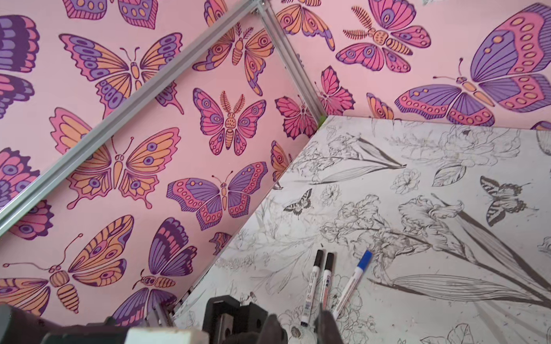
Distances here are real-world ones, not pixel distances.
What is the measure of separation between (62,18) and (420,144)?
2.492 ft

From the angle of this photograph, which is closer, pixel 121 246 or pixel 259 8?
pixel 121 246

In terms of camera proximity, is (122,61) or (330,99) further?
(330,99)

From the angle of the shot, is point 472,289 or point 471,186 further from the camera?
point 471,186

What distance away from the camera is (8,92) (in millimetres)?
527

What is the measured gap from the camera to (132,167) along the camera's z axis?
65.2 cm

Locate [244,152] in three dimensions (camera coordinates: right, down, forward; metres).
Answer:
(-0.089, -0.053, 0.799)

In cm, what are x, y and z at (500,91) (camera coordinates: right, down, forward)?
(41.5, -13.9, 46.0)

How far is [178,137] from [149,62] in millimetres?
167

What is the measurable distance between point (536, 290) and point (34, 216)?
86.1 centimetres

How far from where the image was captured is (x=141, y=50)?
0.62m

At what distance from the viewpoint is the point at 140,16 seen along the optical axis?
0.61 metres

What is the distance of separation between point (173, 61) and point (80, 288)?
0.53 metres

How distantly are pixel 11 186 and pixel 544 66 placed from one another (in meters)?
0.96

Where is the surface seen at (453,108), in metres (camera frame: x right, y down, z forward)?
(0.387, -0.129, 0.550)

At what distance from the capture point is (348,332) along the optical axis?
0.42 m

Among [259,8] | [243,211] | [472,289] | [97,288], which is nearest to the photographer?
[472,289]

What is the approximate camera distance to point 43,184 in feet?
1.82

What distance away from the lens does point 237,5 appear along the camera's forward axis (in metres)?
0.69

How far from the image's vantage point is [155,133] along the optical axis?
0.67 metres

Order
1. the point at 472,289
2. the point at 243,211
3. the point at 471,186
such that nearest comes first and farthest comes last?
1. the point at 472,289
2. the point at 471,186
3. the point at 243,211

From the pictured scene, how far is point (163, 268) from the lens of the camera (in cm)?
73.3

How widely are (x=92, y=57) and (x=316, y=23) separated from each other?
49.8cm
